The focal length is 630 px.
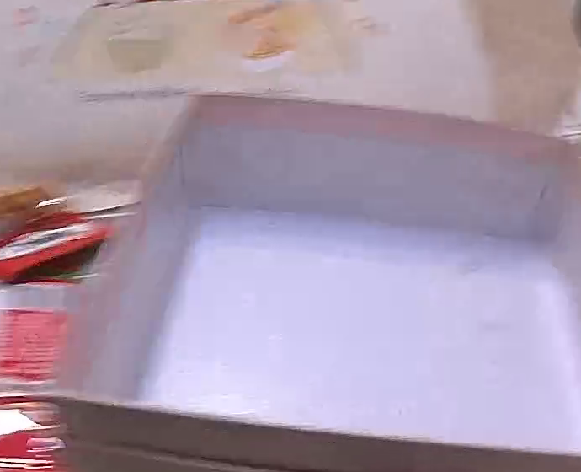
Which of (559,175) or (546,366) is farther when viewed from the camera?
(559,175)

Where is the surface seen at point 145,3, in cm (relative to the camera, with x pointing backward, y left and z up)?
(-34.1, 7.9, 13.7)

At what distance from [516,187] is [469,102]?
55mm

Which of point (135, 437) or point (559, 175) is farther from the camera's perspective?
point (559, 175)

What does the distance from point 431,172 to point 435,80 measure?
0.053 meters

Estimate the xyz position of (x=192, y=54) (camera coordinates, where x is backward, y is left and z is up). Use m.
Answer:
(-0.343, 0.053, 0.103)

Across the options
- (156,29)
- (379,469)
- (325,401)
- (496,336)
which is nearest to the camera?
(379,469)

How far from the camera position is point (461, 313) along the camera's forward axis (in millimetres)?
314

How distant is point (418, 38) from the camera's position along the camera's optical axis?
0.344m

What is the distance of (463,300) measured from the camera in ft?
1.053

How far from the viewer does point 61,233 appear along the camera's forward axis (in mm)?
333

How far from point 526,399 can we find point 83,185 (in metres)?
0.260

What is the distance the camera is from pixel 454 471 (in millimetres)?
162

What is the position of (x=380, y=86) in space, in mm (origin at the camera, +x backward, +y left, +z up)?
(-344, -51, 84)

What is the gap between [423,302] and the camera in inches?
12.50

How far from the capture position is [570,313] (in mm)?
314

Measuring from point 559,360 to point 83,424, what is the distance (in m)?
0.229

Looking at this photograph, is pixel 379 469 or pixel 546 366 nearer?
pixel 379 469

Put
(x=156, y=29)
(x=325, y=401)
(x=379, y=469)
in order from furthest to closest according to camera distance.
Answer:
(x=156, y=29), (x=325, y=401), (x=379, y=469)

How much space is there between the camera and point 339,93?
13.55 inches

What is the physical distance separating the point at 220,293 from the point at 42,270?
10.0 cm

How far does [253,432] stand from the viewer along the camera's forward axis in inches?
6.69

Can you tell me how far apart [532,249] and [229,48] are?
0.208 metres
